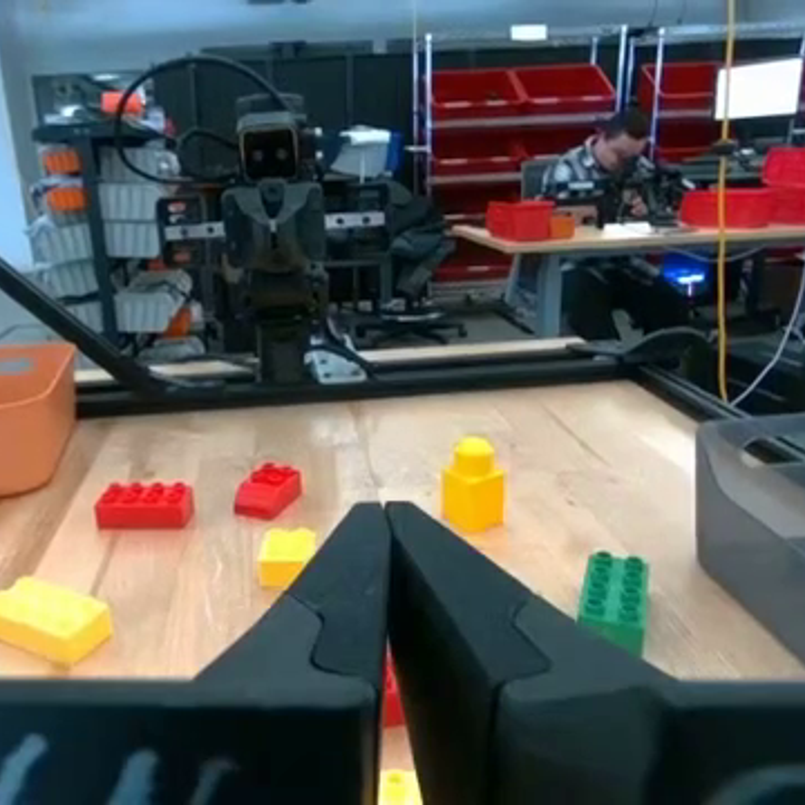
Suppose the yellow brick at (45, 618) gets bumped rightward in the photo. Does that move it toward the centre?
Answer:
yes
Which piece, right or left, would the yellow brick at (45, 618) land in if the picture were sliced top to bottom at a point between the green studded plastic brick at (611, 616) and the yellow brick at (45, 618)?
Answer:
left
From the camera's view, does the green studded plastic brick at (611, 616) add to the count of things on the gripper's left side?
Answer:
no
